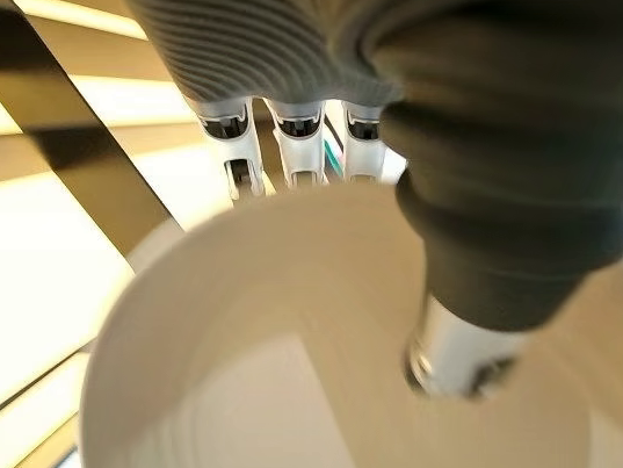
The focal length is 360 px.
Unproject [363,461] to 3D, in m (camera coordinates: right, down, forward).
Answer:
(0.018, 0.079, 0.118)

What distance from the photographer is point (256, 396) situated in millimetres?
130

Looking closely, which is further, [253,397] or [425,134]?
[253,397]

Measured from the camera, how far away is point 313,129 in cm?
14.1

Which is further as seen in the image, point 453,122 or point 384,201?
point 384,201

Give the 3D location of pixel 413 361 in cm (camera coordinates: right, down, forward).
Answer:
(3.0, 3.8, 10.4)

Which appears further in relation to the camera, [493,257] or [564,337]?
[564,337]

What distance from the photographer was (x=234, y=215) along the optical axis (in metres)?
0.129

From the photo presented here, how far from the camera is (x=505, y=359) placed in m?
0.083

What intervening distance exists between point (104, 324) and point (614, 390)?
0.161 m

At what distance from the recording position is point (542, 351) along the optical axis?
0.119 metres

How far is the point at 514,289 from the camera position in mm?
64

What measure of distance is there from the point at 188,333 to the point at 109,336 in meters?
0.025

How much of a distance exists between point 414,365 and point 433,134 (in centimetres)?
7.2

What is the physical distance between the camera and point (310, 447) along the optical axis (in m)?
0.123

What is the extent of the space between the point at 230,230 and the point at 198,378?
0.054 meters

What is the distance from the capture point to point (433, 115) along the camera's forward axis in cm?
5.7
